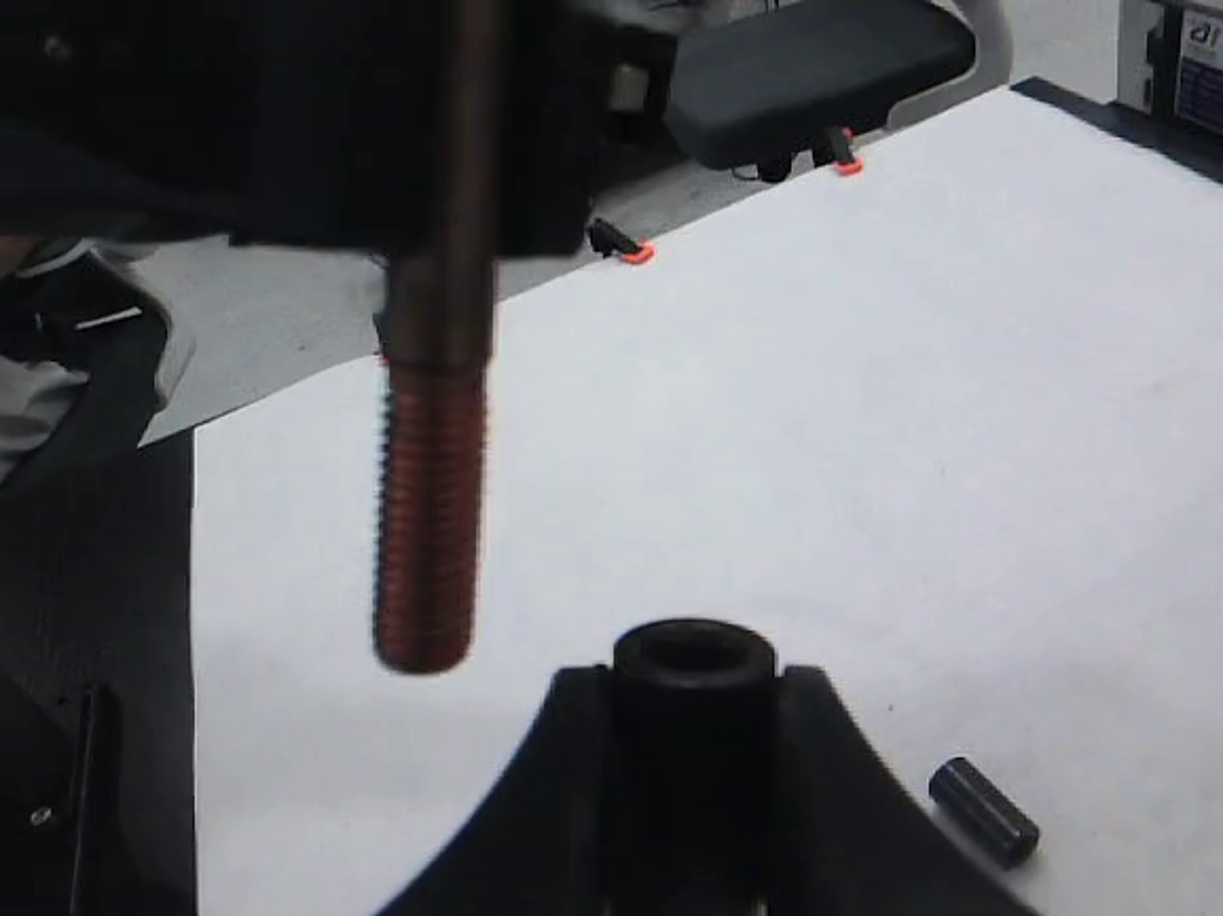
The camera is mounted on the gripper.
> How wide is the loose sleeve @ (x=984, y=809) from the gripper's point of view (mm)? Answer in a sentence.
That'd be about 18mm.
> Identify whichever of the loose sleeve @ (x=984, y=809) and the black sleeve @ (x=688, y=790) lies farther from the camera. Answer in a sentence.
The loose sleeve is further.
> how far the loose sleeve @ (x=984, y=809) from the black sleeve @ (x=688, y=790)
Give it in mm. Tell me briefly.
Best guess: 262mm.
